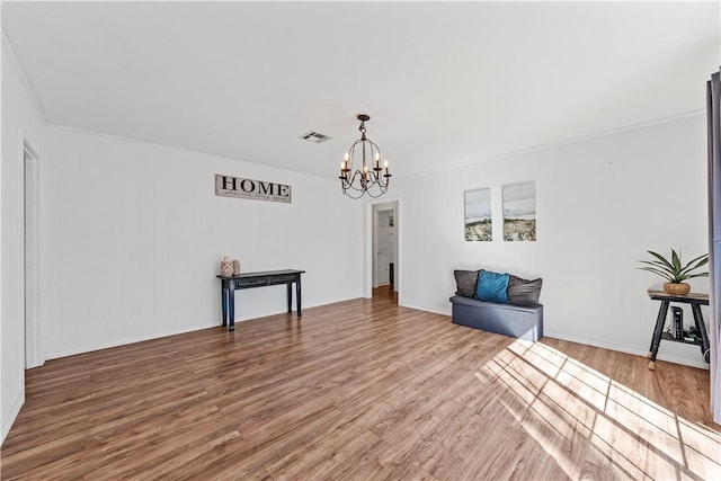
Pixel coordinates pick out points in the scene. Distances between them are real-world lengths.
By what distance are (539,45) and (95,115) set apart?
404 cm

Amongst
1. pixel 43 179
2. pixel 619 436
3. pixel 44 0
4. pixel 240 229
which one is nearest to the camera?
pixel 44 0

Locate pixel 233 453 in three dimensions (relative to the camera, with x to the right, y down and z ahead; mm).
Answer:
(-777, 1305, 1847)

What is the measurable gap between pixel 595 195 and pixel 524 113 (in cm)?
154

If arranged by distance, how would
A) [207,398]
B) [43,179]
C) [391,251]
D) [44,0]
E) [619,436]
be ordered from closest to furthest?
[44,0]
[619,436]
[207,398]
[43,179]
[391,251]

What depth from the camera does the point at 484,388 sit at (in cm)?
263

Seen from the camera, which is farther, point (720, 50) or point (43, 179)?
point (43, 179)

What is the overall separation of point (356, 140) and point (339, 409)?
295 centimetres

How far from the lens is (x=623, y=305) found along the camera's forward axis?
3488 mm

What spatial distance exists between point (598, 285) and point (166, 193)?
18.8 ft

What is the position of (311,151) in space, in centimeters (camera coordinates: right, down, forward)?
(-70, -128, 433)

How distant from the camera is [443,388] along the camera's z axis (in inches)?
104

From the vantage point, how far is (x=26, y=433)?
80.4 inches

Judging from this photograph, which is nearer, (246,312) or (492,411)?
(492,411)

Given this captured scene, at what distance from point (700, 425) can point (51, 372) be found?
18.0 feet

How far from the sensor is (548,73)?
2.33m

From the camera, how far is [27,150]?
2.81 m

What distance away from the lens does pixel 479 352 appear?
11.4 ft

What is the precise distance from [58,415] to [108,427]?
0.53 metres

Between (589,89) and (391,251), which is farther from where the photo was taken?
(391,251)

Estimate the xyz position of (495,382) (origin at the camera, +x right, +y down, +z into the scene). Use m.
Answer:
(1.22, 1.29, 2.74)

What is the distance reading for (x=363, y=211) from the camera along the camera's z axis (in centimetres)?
680

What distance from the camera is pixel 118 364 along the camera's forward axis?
10.4 feet
